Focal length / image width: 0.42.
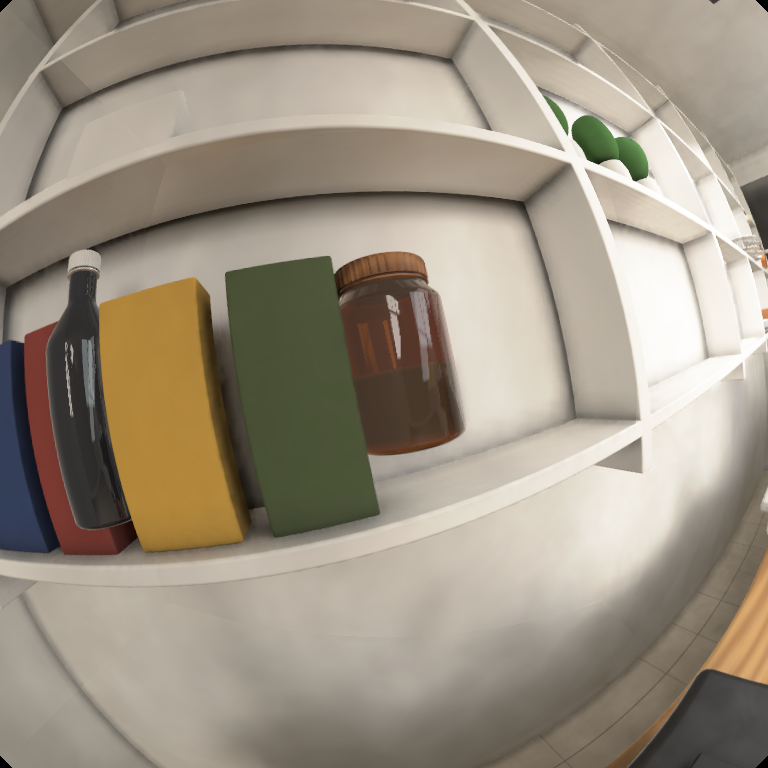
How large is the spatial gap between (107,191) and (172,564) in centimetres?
35.3

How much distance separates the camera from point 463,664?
53.1 cm

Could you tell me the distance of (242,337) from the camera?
0.23 meters

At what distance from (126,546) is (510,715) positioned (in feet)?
3.77

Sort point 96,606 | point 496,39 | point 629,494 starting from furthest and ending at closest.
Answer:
point 629,494 → point 96,606 → point 496,39

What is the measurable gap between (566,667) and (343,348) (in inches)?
46.02

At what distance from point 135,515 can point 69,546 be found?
10.4 centimetres

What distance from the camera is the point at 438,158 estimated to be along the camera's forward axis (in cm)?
30.5

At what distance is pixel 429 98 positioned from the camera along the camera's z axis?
0.41 meters

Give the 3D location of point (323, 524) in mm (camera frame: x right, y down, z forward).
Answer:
(-48, 112, 237)

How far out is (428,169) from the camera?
0.33 m

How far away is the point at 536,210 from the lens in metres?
0.40

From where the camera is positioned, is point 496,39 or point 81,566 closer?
point 81,566

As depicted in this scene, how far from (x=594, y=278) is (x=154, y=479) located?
20.58 inches

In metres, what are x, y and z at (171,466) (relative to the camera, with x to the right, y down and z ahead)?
(-0.167, 0.065, 0.209)

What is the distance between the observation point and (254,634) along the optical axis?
433 mm

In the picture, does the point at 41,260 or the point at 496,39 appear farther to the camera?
the point at 496,39

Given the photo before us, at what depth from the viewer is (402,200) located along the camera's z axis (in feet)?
1.26

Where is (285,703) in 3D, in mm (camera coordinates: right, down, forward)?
(-213, 692, 427)

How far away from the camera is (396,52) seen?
0.41 meters

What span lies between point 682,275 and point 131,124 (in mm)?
1179

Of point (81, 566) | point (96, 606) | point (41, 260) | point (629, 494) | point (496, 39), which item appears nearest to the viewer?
point (81, 566)
